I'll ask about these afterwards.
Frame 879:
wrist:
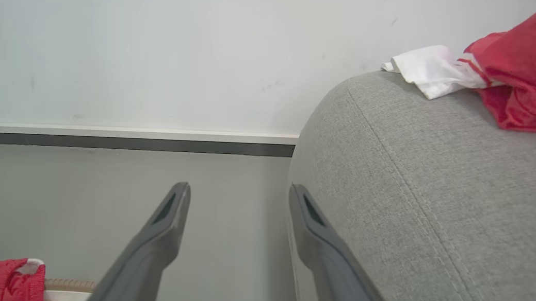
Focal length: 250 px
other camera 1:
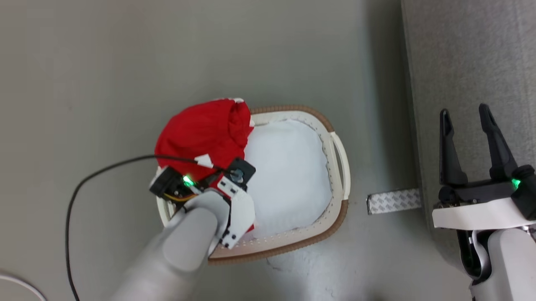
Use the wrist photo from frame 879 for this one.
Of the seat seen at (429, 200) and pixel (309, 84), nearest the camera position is the seat seen at (429, 200).
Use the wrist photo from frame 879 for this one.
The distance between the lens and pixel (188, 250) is 45.0 cm.
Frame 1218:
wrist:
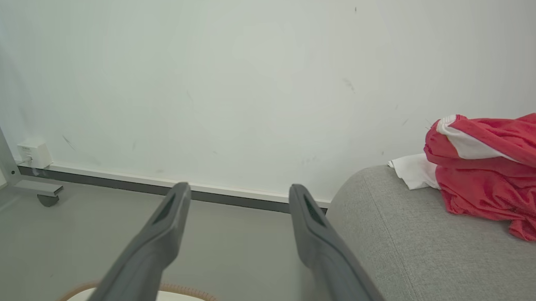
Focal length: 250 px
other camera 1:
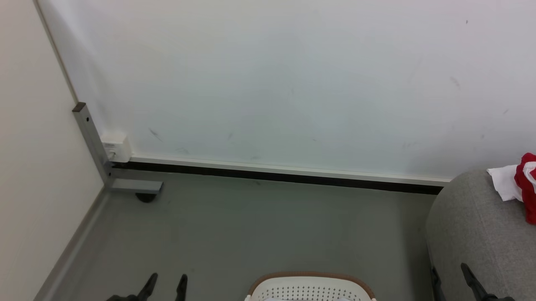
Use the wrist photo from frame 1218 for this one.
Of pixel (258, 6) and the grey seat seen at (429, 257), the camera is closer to the grey seat seen at (429, 257).
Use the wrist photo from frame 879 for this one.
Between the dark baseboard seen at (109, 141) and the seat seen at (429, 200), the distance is 71.1 cm.
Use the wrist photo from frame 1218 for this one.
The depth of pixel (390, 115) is 68.1 cm.
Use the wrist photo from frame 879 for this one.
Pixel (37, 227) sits 43.9 cm from the camera.
